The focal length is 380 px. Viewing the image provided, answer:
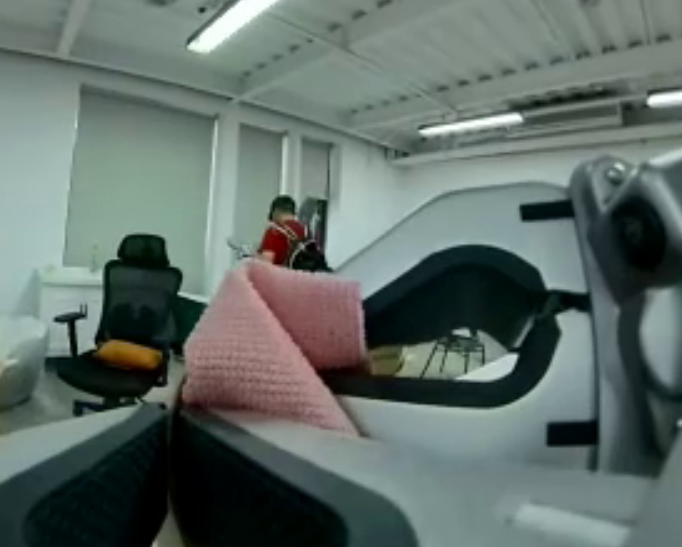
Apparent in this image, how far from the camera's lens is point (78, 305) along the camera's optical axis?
2339 mm

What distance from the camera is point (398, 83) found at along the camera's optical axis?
3.84 metres

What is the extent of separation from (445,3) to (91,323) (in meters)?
3.31

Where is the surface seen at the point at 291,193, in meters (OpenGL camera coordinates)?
(-0.557, 0.942, -4.476)

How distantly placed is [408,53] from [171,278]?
271.6 cm

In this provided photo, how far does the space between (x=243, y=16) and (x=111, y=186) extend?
6.489 ft

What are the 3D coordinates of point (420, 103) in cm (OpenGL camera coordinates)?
(97.0, 180.9, -417.2)

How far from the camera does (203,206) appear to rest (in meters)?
3.70

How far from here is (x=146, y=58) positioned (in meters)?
2.72

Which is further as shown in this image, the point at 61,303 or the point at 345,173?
the point at 345,173

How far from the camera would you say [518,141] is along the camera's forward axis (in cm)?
469.7

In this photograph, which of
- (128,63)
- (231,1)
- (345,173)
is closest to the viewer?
(231,1)

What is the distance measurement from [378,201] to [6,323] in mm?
4825

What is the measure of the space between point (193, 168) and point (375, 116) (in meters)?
2.32

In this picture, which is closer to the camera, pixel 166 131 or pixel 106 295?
pixel 106 295

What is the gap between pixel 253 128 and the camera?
406.4 cm

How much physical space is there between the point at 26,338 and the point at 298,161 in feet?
11.74

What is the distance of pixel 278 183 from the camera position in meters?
4.40

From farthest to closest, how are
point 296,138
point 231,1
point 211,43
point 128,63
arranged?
point 296,138, point 128,63, point 211,43, point 231,1

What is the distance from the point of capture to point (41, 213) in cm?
233.9

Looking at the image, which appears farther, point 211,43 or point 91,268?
point 91,268

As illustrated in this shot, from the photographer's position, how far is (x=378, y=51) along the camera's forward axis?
3076 millimetres

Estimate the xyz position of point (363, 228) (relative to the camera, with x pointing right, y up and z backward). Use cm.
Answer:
(31.4, 60.3, -538.3)
